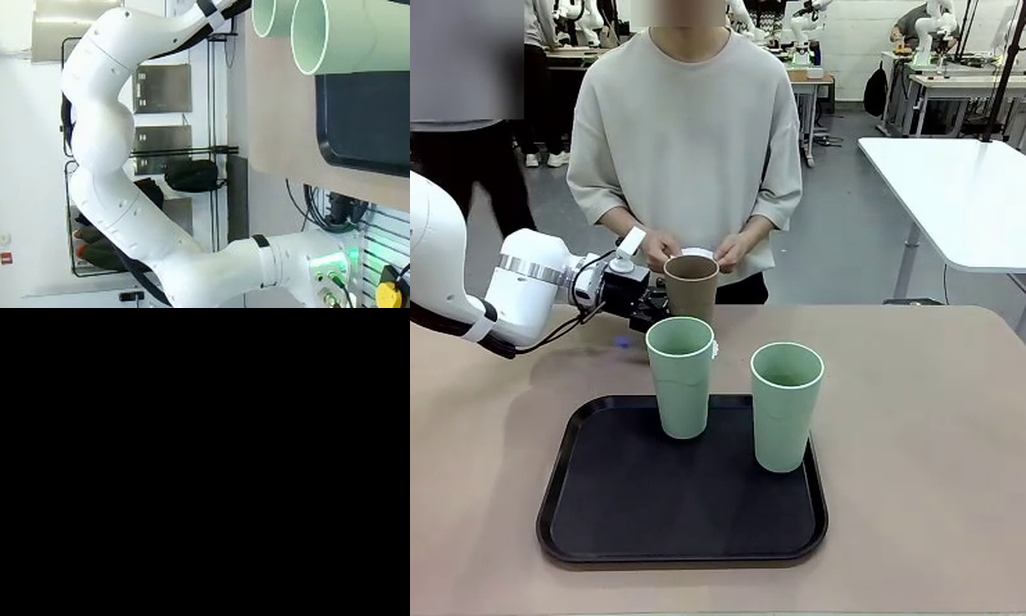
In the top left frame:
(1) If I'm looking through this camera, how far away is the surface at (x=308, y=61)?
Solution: 0.503 m.
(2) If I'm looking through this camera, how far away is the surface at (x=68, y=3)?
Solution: 4.192 m.
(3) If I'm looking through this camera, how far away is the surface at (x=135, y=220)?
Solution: 0.927 m.
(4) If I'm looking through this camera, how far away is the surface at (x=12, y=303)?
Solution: 4.287 m.
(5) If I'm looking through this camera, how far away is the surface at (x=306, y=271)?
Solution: 0.989 m.
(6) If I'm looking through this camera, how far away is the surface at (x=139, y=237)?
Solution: 0.935 m.
